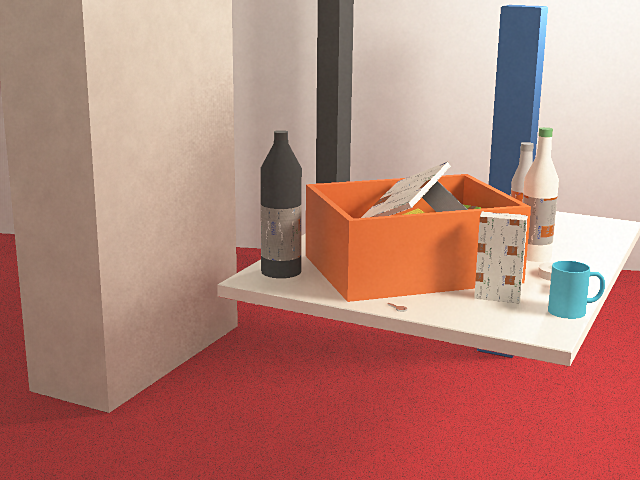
Operator: Camera distance of pixel (83, 51)? Give it in centimeters. Spell it out.
Robot: Two hundred sixty-two centimetres
Operator: Camera distance of the bottle at (541, 199)? Give it in centimeters. Spell it out.
Robot: Two hundred five centimetres
Operator: Camera distance of the box at (500, 257)? Give it in centimeters. Spell it out.
Robot: One hundred eighty-three centimetres
Operator: Camera distance of pixel (543, 166)? Give it in centimeters. Spell it out.
Robot: Two hundred four centimetres
Operator: Camera distance of the mug at (571, 289)? Give it in centimeters. Spell it out.
Robot: One hundred seventy-six centimetres
Operator: Camera distance of pixel (536, 301)? Give it in centimeters. Spell it out.
Robot: One hundred eighty-six centimetres
